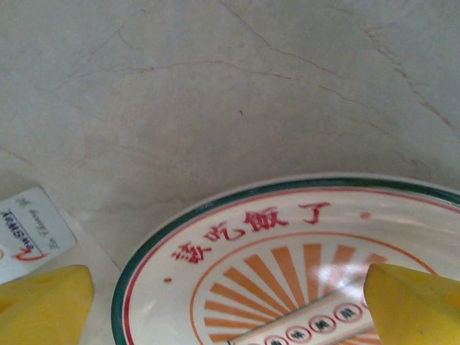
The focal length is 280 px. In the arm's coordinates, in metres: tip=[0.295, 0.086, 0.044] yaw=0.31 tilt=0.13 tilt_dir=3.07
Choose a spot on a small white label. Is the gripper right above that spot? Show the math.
Small white label: pixel (29, 230)
Going straight down, the gripper lands at: (233, 247)
Gap right in the picture ≈ -0.087 m
Gap up in the picture ≈ 0.002 m
Picture right, in the arm's axes = (cos(yaw), sin(yaw)) = (cos(0.31), sin(0.31)) = (0.952, 0.305)
Picture up, in the arm's axes = (-sin(yaw), cos(yaw)) = (-0.305, 0.952)
Move = gap right * picture right + gap up * picture up = -0.087 * (0.952, 0.305) + 0.002 * (-0.305, 0.952) = (-0.083, -0.025) m
Goal = tip + move = (0.295, 0.086) + (-0.083, -0.025) = (0.212, 0.061) m
Length of the move = sqrt((-0.083)^2 + (-0.025)^2) = 0.087 m
Lined up (within 0.02 m)? 0.087 >= 0.02, so no
